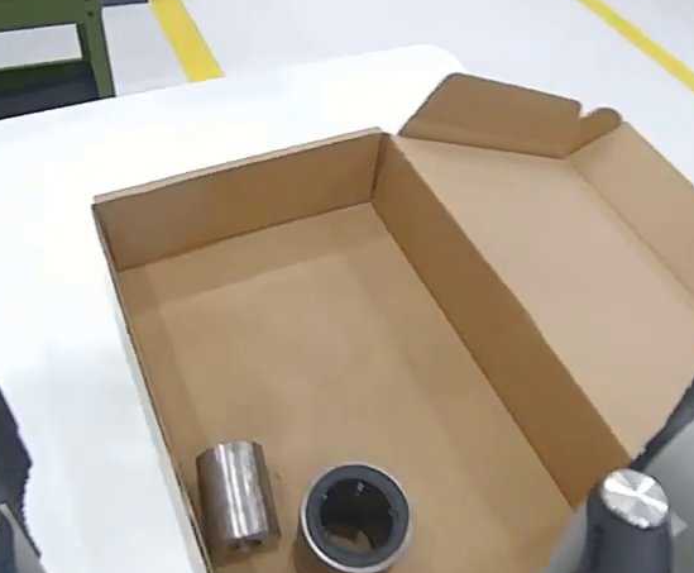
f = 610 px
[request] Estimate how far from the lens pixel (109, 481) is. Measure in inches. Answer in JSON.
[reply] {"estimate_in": 13.3}
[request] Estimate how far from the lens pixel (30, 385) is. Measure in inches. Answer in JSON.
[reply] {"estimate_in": 14.5}
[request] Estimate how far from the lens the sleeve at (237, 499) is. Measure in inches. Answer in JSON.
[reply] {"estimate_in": 11.7}
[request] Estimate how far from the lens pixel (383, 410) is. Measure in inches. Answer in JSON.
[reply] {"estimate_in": 14.8}
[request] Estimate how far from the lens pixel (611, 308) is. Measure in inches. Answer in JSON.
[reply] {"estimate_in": 15.5}
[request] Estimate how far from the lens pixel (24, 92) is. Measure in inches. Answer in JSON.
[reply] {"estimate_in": 49.9}
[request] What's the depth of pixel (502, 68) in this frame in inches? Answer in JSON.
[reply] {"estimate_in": 68.1}
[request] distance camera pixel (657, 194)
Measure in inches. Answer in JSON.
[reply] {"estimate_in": 20.1}
